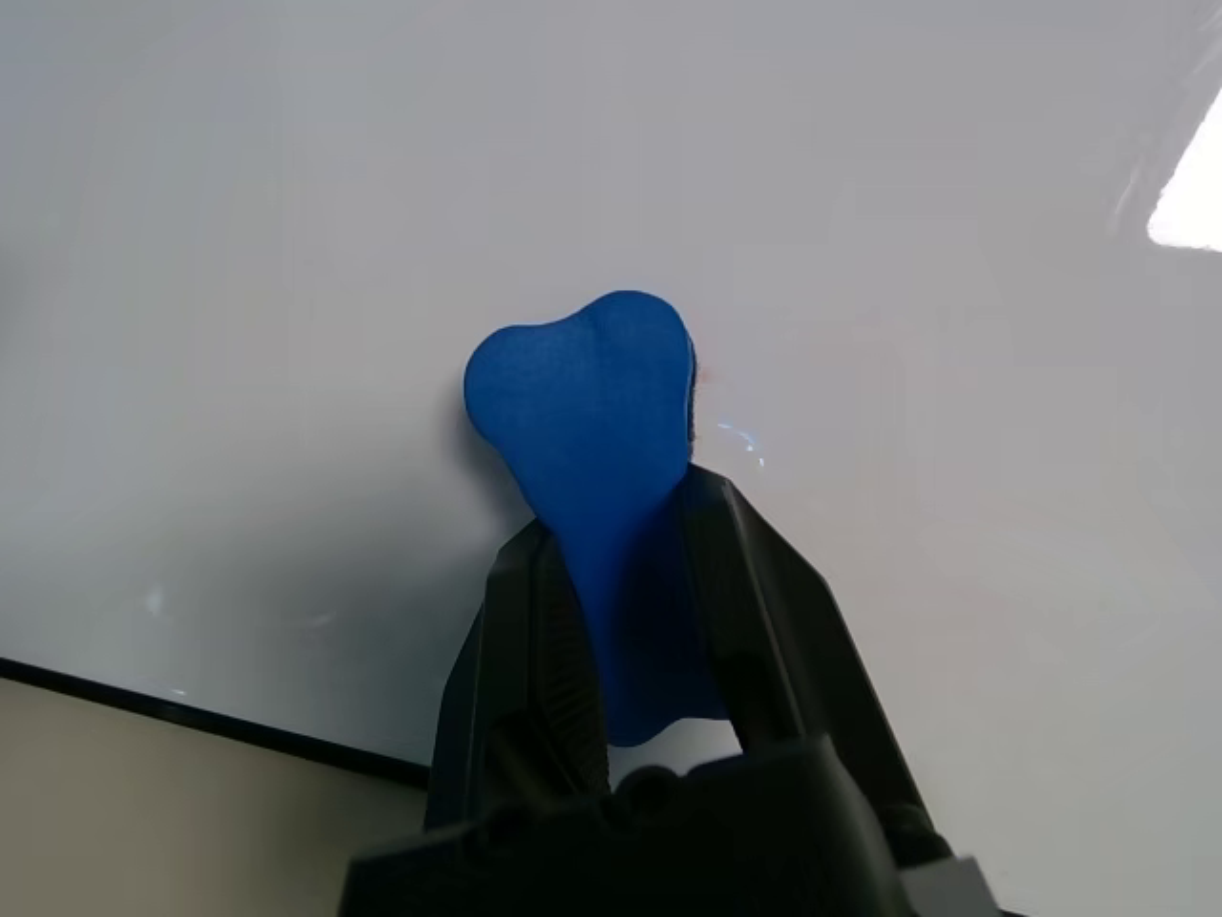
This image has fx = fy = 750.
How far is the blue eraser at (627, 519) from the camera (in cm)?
13.0
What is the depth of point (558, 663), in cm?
10.2
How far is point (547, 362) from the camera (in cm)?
12.6
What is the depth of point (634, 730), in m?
0.14
